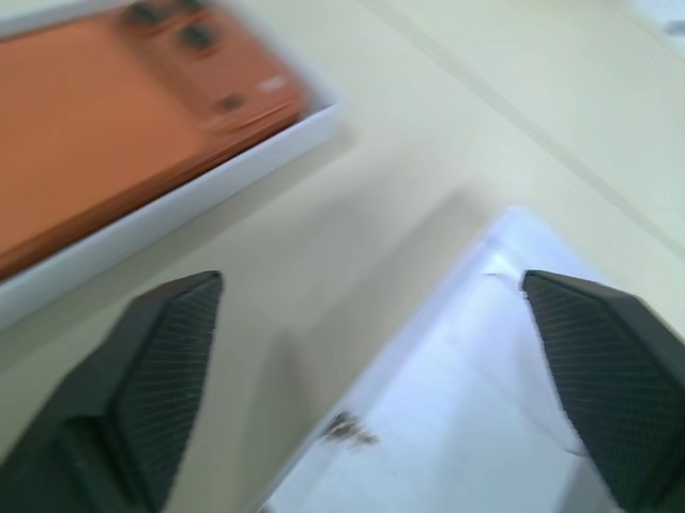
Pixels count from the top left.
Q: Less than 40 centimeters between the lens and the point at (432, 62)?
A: Yes.
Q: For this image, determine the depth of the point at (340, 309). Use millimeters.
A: 153
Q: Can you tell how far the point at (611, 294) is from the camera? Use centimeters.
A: 7.7
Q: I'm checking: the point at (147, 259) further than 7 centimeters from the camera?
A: Yes.
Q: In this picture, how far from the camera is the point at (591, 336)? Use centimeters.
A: 7.6
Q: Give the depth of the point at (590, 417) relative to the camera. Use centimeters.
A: 7.6
